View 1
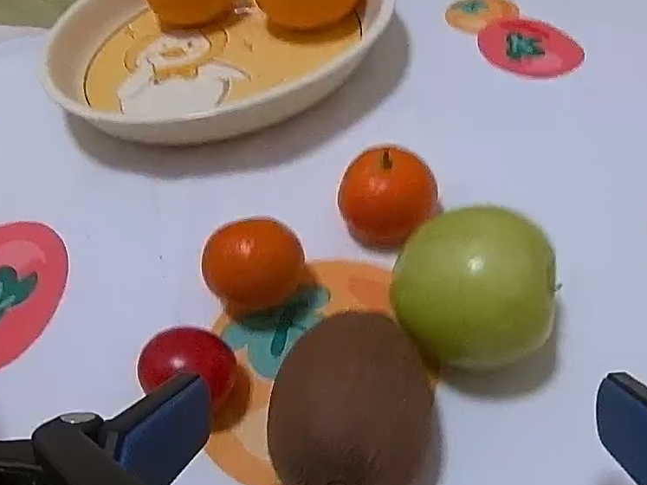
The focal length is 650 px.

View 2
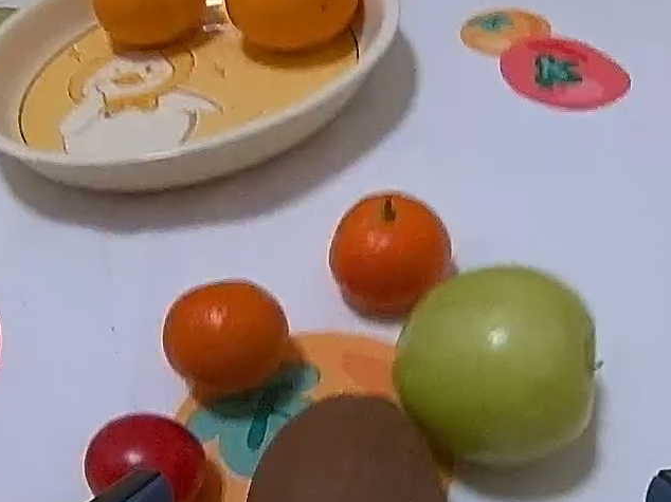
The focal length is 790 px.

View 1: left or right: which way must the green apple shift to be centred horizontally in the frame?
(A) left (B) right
A

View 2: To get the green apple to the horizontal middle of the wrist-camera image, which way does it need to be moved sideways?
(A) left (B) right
A

